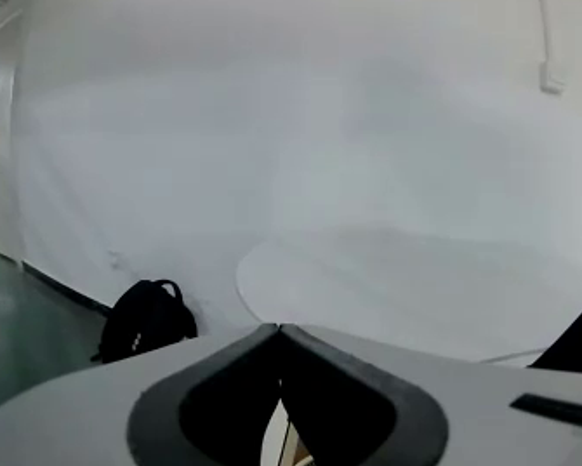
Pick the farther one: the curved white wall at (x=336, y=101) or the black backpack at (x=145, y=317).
The black backpack
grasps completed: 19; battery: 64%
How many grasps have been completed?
19 grasps
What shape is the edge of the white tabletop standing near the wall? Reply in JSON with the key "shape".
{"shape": "rounded"}
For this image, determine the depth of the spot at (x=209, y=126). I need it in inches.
Approximately 31.0 inches
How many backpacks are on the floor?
There is one backpack on the floor.
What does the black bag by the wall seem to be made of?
Fabric, perhaps nylon
